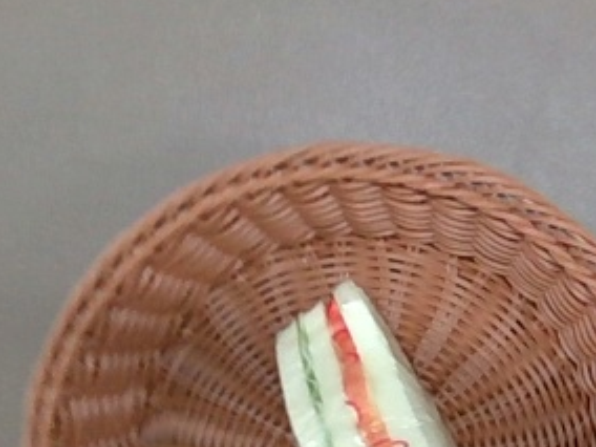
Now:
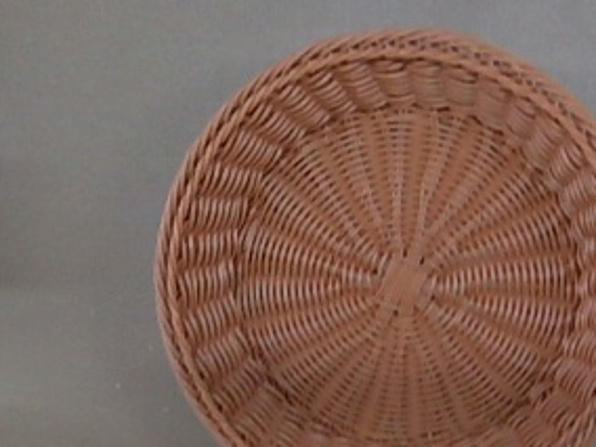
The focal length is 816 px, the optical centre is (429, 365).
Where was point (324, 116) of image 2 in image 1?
[307, 232]
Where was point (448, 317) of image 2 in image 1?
out of view
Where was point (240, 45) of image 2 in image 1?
[219, 112]
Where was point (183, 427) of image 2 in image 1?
out of view
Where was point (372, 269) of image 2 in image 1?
hidden
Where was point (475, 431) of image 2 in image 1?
out of view
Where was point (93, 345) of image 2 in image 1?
out of view
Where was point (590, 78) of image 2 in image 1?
out of view
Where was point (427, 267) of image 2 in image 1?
out of view
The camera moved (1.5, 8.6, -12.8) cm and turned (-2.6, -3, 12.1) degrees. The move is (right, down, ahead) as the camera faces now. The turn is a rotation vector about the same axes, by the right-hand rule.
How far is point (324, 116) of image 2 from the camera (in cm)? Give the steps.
Same point in image 1: (307, 232)
Lens distortion: small
Without the rotation = (307, 232) rotated by (2.6, 3, -12.1) degrees = (320, 219)
Shift in y = 219 - 116 = 103 px
Pixels from centre = 219 - 365 = -146 px
Depth = (focal length * move down - pixels from centre * move ahead) / shift = (816 * 8.6 - (-146) * (-12.8)) / 103 = (7017.6 - 1868.8) / 103 = 5148.8 / 103 = 50.0 cm
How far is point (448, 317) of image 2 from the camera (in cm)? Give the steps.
Same point in image 1: out of view, so can't triangulate
Estimated depth ~ 52.7 cm
